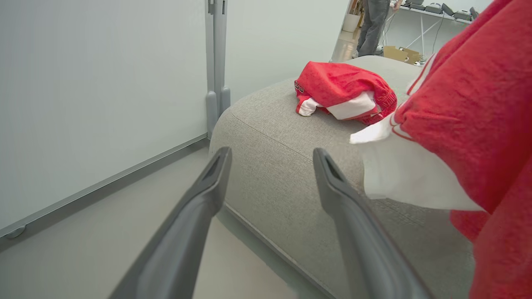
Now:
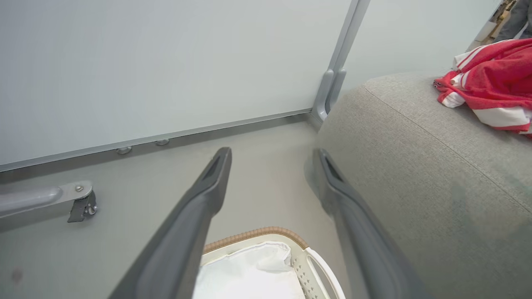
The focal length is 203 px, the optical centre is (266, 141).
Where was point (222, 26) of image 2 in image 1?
[42, 76]
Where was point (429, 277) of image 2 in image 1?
[335, 285]
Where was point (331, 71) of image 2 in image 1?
[212, 93]
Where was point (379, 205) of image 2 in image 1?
[275, 228]
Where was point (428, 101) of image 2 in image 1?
[287, 114]
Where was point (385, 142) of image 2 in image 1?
[258, 166]
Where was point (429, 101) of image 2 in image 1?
[288, 114]
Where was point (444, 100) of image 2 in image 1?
[300, 110]
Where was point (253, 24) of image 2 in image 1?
[88, 65]
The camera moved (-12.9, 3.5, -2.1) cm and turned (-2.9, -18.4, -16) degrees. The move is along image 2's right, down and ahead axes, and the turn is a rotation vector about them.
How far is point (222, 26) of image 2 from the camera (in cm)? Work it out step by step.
Match in image 1: (42, 76)
Lens distortion: too large to triangulate
Depth by eye ≈ 45.6 cm
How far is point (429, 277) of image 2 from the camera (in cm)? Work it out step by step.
Match in image 1: (335, 285)
Lens distortion: too large to triangulate
Depth by eye ≈ 32.8 cm
